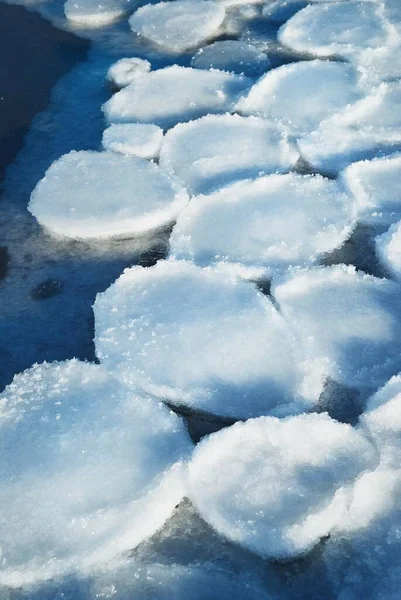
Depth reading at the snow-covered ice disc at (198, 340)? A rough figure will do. 228 cm
